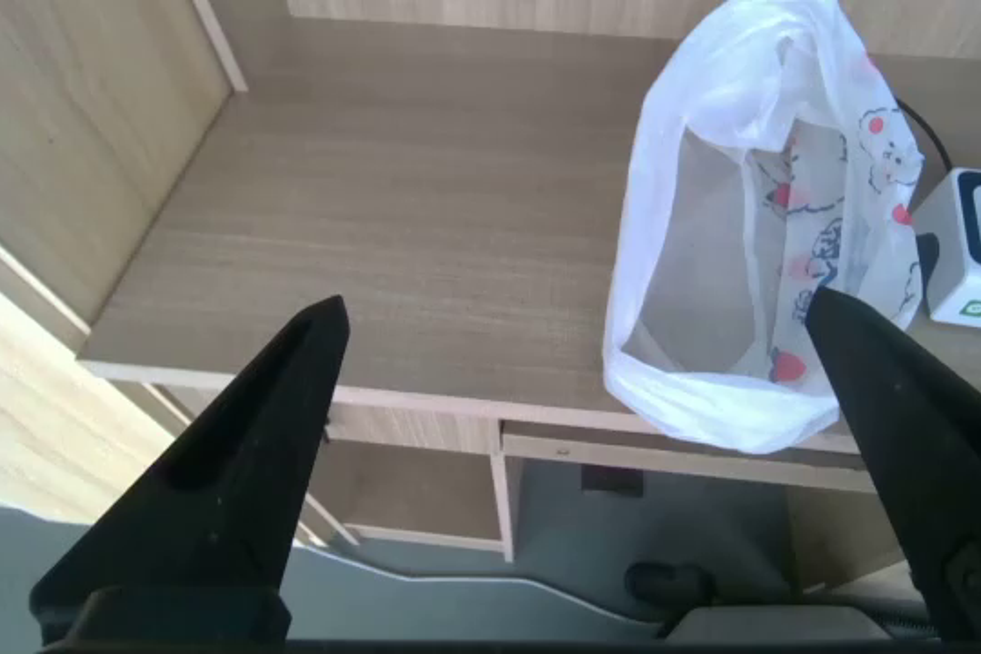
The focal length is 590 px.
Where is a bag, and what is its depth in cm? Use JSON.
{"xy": [736, 217], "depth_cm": 51.2}
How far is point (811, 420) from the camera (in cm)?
34.6
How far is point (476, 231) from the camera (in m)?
0.51
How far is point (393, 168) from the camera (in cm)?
54.5
